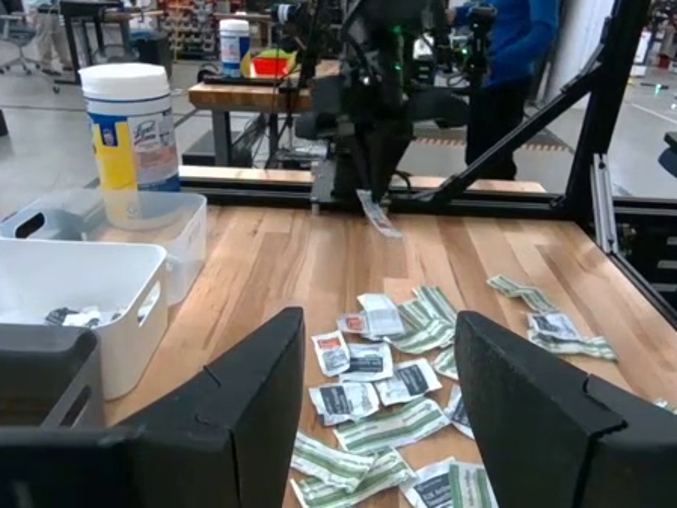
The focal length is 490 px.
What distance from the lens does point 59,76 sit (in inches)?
210.33

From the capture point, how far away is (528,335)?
0.502 m

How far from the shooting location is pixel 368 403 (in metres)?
0.411

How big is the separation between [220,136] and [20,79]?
4.952 metres

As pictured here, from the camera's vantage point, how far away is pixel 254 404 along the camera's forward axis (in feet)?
0.213

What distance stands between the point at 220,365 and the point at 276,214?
687 millimetres

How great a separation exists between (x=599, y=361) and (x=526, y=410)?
0.460 metres

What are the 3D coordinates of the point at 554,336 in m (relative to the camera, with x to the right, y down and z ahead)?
(0.221, 0.085, 0.494)

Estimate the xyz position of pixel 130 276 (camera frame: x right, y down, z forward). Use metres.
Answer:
(-0.208, 0.023, 0.491)

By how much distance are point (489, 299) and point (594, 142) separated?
328mm

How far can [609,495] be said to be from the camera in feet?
0.186

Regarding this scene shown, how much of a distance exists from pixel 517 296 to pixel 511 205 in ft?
0.816

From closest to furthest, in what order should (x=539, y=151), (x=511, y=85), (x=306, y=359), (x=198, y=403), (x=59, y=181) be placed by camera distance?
1. (x=198, y=403)
2. (x=306, y=359)
3. (x=511, y=85)
4. (x=59, y=181)
5. (x=539, y=151)

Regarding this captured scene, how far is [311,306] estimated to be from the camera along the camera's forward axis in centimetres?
54.1

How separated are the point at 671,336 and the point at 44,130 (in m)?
4.693

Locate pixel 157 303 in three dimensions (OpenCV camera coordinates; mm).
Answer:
(-167, 46, 454)

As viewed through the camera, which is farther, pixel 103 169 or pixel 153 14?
pixel 153 14

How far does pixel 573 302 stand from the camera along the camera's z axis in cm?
56.1

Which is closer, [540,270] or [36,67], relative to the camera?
[540,270]

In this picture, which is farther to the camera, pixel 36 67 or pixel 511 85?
pixel 36 67

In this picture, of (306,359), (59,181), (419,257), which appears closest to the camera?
(306,359)

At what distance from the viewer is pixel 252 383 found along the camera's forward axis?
0.071 meters

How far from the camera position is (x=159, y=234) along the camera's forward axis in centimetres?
67.2
